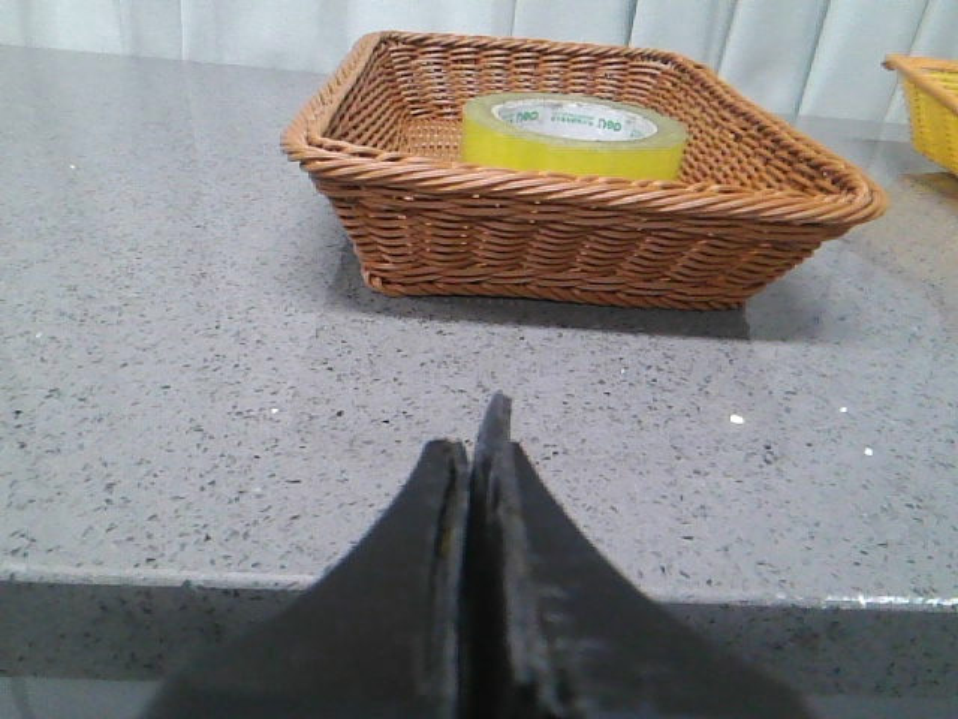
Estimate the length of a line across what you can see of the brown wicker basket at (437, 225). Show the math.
Actual size ≈ 22.9 cm
Edges: (290, 157), (879, 187)
Size in pixels = sqrt((879 - 290)^2 + (187 - 157)^2) = 590 px
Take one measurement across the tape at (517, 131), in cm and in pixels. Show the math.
Actual size ≈ 10.3 cm
Edges: (463, 125), (684, 144)
Size in pixels = sqrt((684 - 463)^2 + (144 - 125)^2) = 222 px
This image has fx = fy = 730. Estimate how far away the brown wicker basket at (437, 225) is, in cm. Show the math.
Distance = focal length * actual size / size in pixels = 730 * 22.9 / 590 = 28.3 cm
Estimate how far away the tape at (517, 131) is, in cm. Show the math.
Distance = focal length * actual size / size in pixels = 730 * 10.3 / 222 = 33.9 cm
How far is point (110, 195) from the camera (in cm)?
39.2
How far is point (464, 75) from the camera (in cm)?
55.6
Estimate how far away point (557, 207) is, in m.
0.270
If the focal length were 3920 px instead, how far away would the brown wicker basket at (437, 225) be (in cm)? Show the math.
Distance = focal length * actual size / size in pixels = 3920 * 22.9 / 590 = 152.1 cm
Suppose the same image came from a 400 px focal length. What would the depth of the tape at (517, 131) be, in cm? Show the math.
Distance = focal length * actual size / size in pixels = 400 * 10.3 / 222 = 18.6 cm
